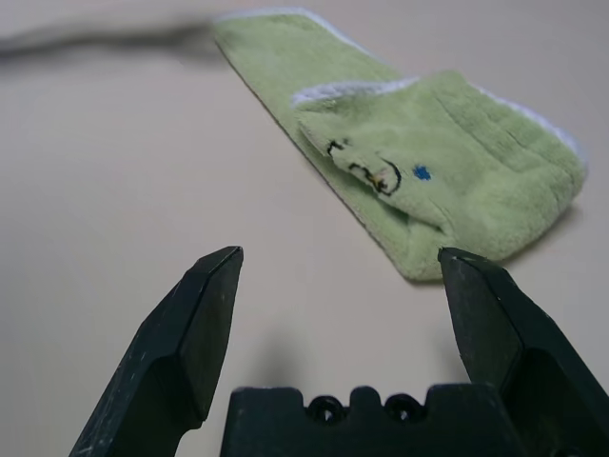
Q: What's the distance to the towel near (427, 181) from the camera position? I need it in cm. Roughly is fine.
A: 19 cm
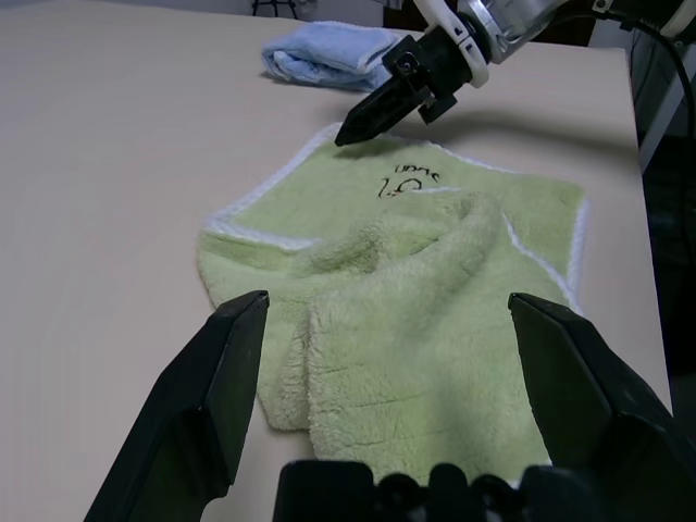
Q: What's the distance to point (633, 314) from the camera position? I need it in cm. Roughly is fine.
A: 24 cm
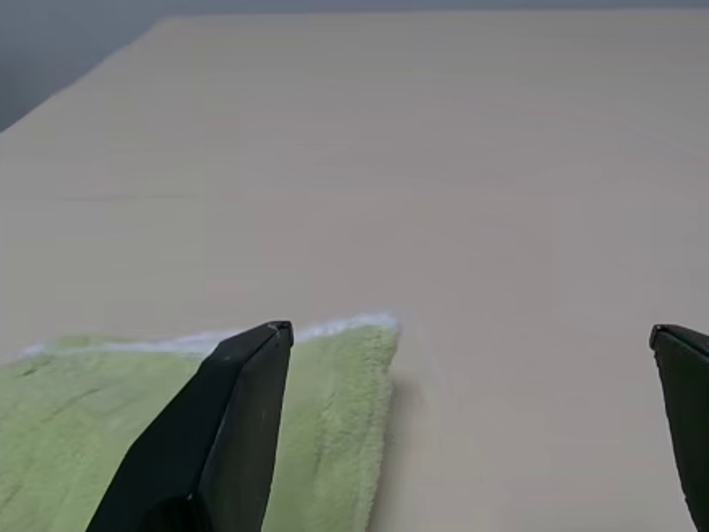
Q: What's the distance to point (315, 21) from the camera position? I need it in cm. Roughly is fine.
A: 88 cm
